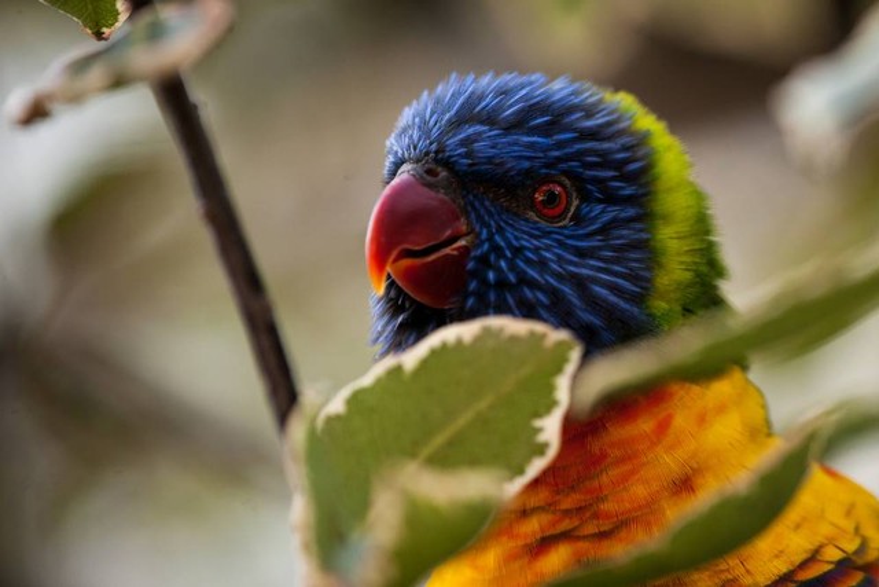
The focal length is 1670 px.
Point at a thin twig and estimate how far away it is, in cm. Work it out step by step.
Position in the image: (230, 242)
Endpoints: (169, 77), (290, 410)
Size in pixels = √((290 − 169)² + (410 − 77)²) = 354 px
Real size ≈ 5.5 cm
Depth = focal length × real size / size in pixels = 1670 × 5.5 / 354 = 25.9 cm
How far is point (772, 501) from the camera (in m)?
0.227
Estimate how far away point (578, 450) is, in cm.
35.5
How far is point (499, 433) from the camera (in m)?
0.235
